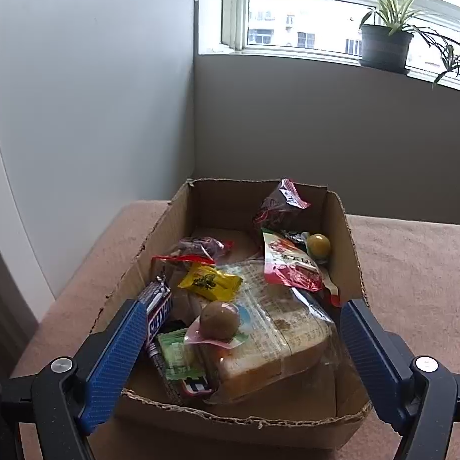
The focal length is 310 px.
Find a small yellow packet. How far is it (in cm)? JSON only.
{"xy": [209, 281], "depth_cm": 22.5}
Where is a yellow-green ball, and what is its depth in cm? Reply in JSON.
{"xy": [320, 246], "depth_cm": 28.5}
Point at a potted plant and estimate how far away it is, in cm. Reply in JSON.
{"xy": [387, 39], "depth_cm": 60.6}
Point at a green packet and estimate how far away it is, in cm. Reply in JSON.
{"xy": [178, 356], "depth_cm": 18.1}
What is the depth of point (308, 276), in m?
0.23
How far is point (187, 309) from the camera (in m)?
0.23
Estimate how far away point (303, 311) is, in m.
0.20
